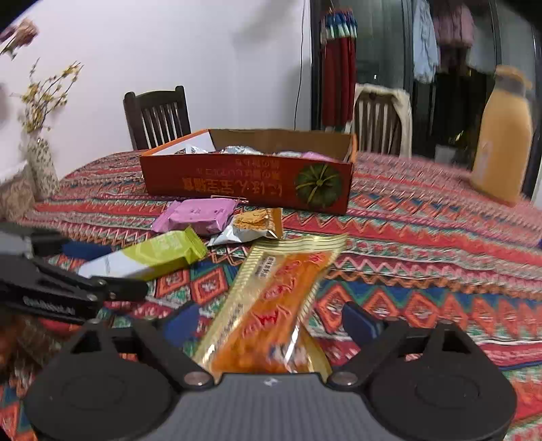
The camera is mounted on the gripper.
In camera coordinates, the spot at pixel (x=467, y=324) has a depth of 15 centimeters.
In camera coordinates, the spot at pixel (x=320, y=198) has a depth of 30 centimeters.
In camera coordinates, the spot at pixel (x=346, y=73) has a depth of 113 centimeters.
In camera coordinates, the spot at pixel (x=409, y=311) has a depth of 17 centimeters.
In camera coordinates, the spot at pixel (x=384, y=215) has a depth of 31 centimeters.
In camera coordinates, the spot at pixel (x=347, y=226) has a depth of 28 centimeters.
